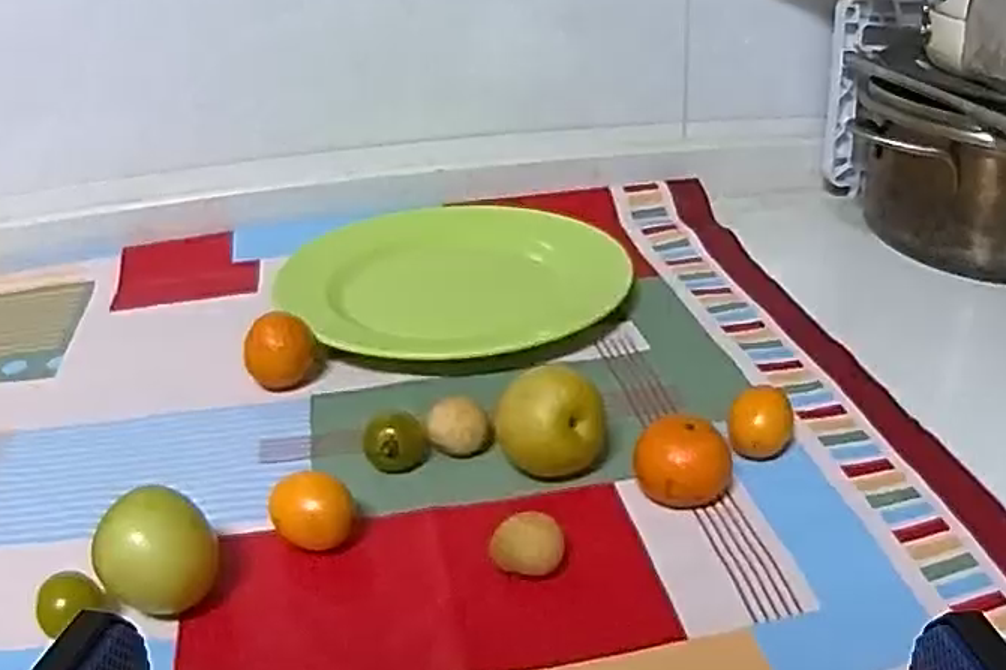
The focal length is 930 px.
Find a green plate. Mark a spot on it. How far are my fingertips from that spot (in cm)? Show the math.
Where the fingertips would meet: at (538, 594), depth: about 12.9 cm
Green plate: at (422, 287), depth: about 58.5 cm
Ahead = object depth - fingertip depth = 58.5 - 12.9 = 45.6 cm
Right of the fingertips: about -7.0 cm
Down from the fingertips: about -7.0 cm
Total distance = sqrt(ahead^2 + right^2 + down^2) = sqrt(45.6^2 + (-7.0)^2 + (-7.0)^2) = 46.7 cm
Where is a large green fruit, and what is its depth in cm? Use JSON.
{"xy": [155, 550], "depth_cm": 31.5}
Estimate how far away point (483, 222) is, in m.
0.65
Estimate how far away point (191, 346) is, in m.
0.53
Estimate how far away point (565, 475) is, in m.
0.41
